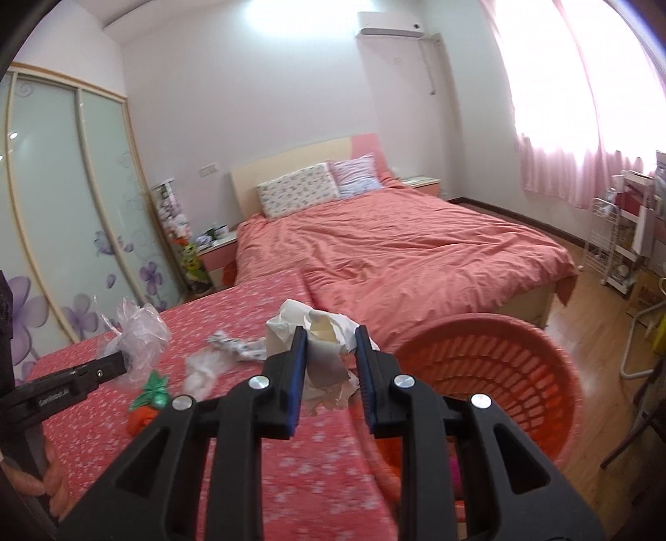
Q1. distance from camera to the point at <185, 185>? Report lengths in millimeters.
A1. 2118 mm

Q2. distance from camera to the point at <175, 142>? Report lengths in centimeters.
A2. 192.2 cm

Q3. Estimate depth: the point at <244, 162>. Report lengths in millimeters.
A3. 2208 mm

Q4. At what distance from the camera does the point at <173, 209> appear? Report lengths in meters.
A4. 2.004 m

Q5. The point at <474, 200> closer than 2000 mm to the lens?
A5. no

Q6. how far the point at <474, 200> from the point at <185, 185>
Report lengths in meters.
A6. 3.279 m

